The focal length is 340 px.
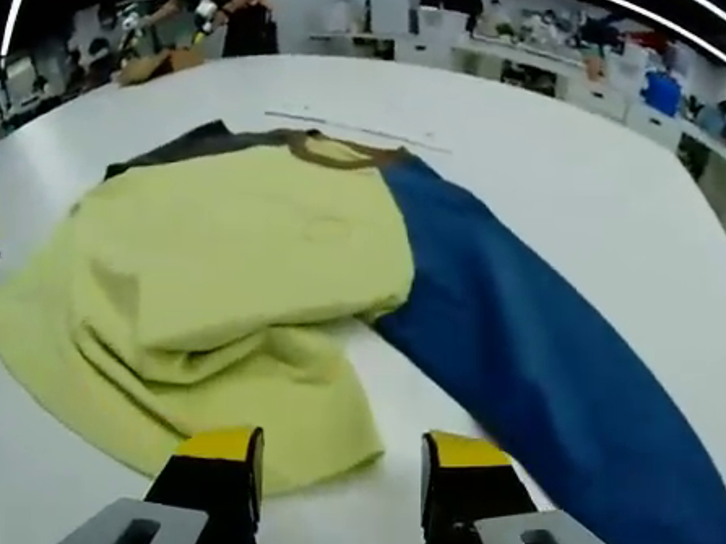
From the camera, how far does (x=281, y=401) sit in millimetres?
139

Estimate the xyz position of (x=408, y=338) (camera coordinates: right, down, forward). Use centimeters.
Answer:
(2.4, 3.5, 17.8)

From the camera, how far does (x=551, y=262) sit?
0.23 meters

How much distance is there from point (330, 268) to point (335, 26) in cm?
277.3

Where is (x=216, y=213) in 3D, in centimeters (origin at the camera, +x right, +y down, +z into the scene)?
(-10.5, -4.3, 23.1)

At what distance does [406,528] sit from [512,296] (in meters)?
0.14

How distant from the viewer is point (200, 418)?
0.13 m

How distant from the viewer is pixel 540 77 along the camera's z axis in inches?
138.42

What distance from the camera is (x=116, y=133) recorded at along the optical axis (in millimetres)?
460

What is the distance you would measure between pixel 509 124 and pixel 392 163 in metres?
0.28

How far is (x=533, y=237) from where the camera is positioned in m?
0.25

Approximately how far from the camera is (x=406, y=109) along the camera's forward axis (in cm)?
48.5

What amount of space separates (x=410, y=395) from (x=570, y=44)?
543.4cm

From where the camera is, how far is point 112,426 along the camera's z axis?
0.12 metres

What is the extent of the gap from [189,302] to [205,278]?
0.075 feet

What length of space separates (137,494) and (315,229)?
18.6 centimetres

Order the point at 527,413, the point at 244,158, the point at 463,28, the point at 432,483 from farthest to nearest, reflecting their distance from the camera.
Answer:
the point at 463,28 > the point at 244,158 > the point at 527,413 > the point at 432,483

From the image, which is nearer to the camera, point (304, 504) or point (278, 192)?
point (304, 504)

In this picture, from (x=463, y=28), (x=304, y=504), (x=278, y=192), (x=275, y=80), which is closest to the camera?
(x=304, y=504)

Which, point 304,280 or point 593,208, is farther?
point 593,208

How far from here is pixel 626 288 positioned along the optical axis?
0.21m

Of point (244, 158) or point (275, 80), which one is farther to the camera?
point (275, 80)

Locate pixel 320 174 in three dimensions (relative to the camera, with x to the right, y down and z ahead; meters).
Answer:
(-0.037, -0.087, 0.298)
